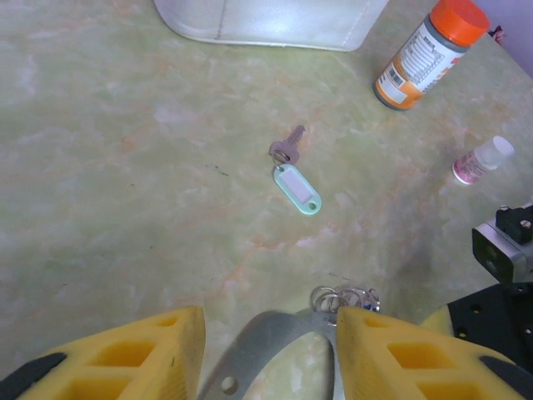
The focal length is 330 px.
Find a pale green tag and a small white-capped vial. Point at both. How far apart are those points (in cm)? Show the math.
Pale green tag: at (297, 187), depth ≈ 26.7 cm
Small white-capped vial: at (481, 161), depth ≈ 32.5 cm
Offset in the image plane ≈ 19.3 cm
Depth offset = 32.5 - 26.7 = 5.8 cm
Total distance = sqrt(offset in the image plane^2 + depth offset^2) = sqrt(19.3^2 + 5.8^2) = 20.2 cm
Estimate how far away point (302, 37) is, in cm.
35.1
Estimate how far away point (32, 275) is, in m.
0.180
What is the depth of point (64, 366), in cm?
6.0
